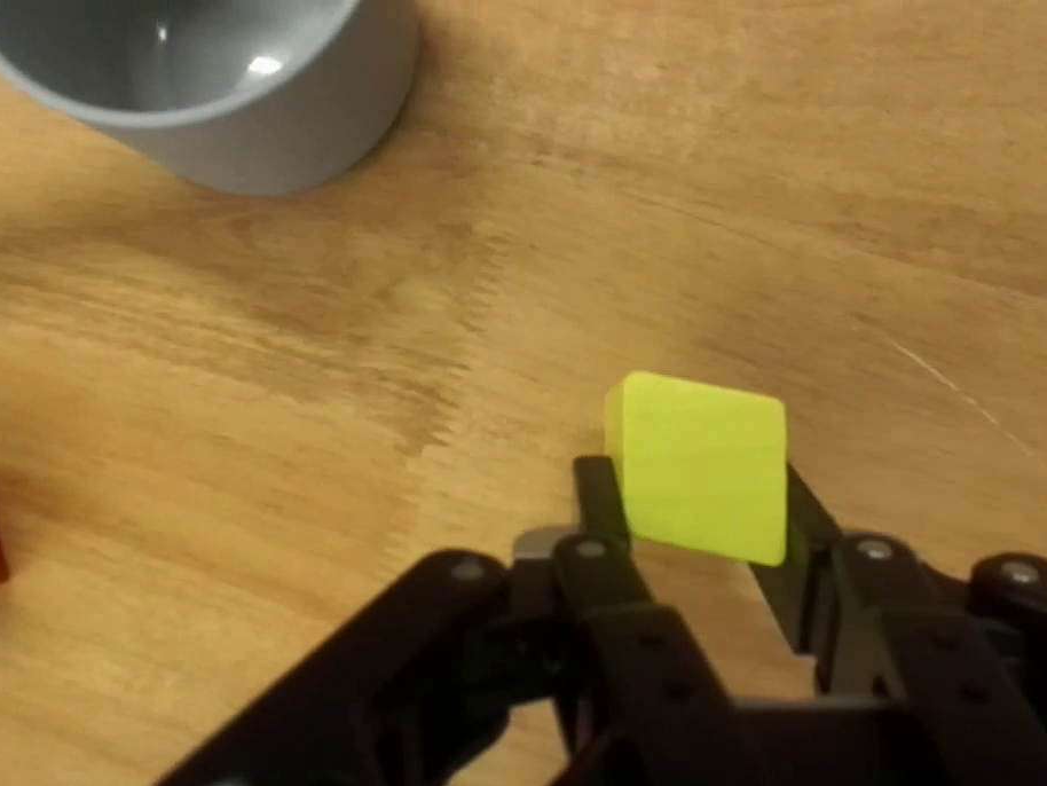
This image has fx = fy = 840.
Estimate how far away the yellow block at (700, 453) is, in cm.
14.7
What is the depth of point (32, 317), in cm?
21.2
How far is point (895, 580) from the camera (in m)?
0.12
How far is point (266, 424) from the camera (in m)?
0.20
